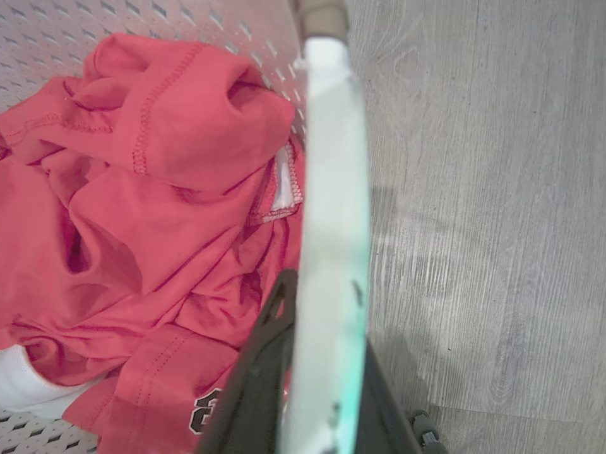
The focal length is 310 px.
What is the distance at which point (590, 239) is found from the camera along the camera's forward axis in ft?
1.126

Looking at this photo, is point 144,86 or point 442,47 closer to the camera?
point 144,86

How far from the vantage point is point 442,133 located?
358 millimetres

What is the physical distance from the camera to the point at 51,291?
14.8cm

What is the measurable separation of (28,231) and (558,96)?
496 mm

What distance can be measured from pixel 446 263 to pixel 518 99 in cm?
20.7

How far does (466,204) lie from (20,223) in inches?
15.28

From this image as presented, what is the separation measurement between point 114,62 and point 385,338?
0.355 meters

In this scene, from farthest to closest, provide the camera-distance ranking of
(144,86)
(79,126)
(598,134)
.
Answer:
(598,134) > (79,126) > (144,86)

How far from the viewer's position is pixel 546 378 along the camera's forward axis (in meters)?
0.349

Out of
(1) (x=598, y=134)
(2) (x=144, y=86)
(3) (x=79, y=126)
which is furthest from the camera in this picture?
(1) (x=598, y=134)

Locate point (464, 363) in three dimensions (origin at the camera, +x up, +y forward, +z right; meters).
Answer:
(-0.159, 0.358, 0.186)

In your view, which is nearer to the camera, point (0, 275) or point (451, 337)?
point (0, 275)

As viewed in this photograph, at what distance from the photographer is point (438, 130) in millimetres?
359

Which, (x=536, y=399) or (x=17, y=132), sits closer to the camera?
(x=17, y=132)

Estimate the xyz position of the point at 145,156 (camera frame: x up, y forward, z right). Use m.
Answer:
(0.027, 0.120, -0.061)

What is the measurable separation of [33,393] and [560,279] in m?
0.475

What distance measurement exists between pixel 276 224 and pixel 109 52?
0.116 metres

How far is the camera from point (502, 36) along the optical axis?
1.153ft

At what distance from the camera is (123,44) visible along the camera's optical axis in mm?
143

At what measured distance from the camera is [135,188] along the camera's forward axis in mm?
138

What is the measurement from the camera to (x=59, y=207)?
0.149m

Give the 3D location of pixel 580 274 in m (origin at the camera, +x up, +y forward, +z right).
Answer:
(-0.054, 0.345, 0.316)
